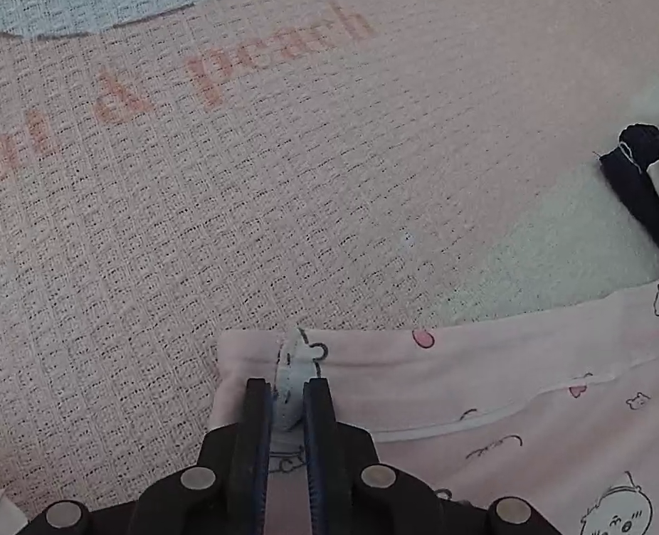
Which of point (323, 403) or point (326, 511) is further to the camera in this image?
point (323, 403)

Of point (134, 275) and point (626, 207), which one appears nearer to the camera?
point (134, 275)

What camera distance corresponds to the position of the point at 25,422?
0.100 metres

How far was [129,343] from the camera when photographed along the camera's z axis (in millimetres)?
117

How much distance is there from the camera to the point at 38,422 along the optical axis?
0.101 metres

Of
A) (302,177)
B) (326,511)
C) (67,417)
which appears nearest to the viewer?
(326,511)

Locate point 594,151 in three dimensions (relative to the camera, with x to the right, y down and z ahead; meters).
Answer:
(0.154, -0.067, 0.213)

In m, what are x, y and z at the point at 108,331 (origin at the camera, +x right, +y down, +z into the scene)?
(-0.064, 0.019, 0.116)

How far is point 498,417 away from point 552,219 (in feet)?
0.306

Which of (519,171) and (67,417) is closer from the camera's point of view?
(67,417)

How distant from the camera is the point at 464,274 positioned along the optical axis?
0.158 meters

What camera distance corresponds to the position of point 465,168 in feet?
0.579

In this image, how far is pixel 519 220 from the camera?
0.175m

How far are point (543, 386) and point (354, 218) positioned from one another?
99 mm

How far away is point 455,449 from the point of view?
13.6 cm

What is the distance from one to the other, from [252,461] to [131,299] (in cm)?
6.5

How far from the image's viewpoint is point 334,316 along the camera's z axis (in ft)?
0.454

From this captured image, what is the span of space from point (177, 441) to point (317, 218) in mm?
85

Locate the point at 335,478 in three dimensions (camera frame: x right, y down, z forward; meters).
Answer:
(0.002, 0.043, 0.082)

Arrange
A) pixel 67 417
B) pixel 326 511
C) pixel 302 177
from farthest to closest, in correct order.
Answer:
pixel 302 177
pixel 67 417
pixel 326 511

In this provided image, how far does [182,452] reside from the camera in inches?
4.37

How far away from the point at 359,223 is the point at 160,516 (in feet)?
0.374

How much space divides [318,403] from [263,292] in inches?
1.65
